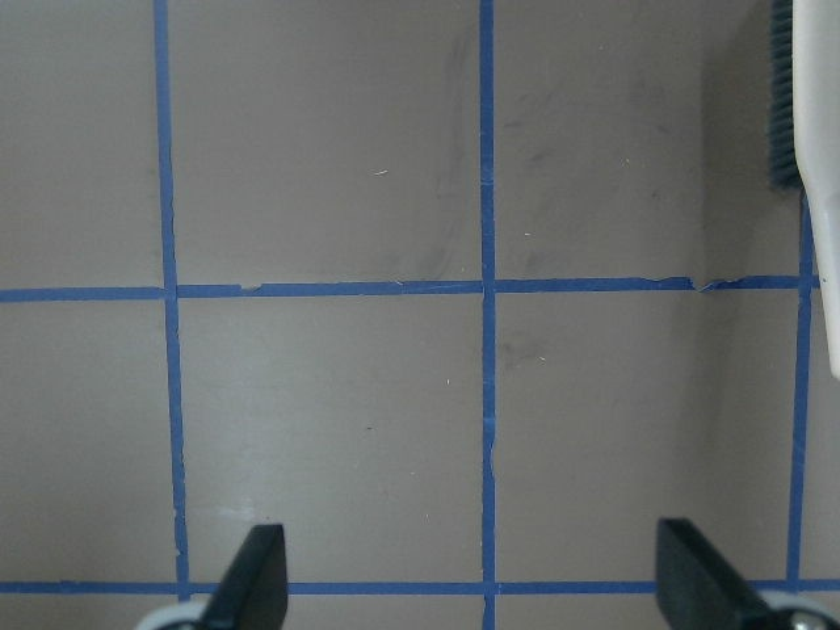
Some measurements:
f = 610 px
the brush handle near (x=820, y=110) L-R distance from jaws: Right: 24 cm
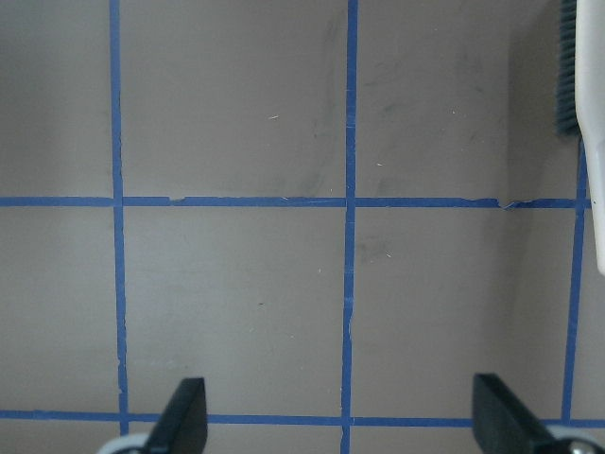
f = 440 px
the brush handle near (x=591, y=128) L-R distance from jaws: Right: 24 cm
